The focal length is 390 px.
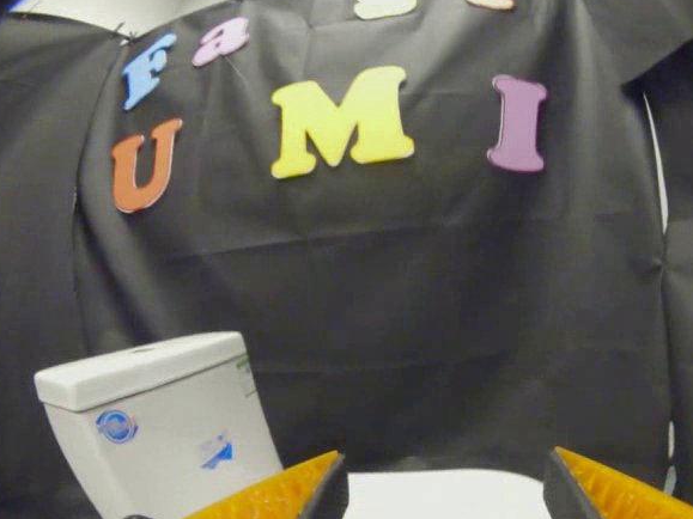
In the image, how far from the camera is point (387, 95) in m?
0.992

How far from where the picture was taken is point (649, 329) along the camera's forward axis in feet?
2.455

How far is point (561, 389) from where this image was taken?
90.3 centimetres

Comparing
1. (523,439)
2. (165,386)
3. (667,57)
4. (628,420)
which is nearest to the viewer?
(165,386)

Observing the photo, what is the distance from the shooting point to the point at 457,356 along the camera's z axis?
99.1 cm

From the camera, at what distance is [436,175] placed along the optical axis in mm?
976

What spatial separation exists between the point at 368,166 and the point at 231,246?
0.467 m

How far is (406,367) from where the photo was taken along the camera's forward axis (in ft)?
3.354

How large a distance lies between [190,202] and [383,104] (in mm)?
657

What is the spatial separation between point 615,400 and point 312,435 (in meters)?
0.929

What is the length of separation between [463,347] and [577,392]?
14.66 inches

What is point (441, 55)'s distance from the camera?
0.942 metres

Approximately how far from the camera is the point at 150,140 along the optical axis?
117.3 centimetres

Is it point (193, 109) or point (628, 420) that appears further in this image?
point (193, 109)

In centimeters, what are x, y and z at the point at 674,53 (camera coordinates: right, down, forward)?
(66.0, -59.7, 50.2)

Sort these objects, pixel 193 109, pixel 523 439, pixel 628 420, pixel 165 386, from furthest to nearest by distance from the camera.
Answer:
pixel 193 109
pixel 523 439
pixel 628 420
pixel 165 386

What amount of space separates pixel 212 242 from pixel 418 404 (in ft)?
2.693

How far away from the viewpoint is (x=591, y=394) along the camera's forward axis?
2.808 feet

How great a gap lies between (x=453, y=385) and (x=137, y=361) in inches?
33.50

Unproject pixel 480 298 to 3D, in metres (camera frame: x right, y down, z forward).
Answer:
(0.352, 0.116, 0.972)

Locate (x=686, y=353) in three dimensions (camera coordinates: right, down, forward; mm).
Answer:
(733, 220, 576)

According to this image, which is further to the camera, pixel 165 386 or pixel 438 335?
pixel 438 335

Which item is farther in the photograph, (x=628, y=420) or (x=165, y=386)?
(x=628, y=420)
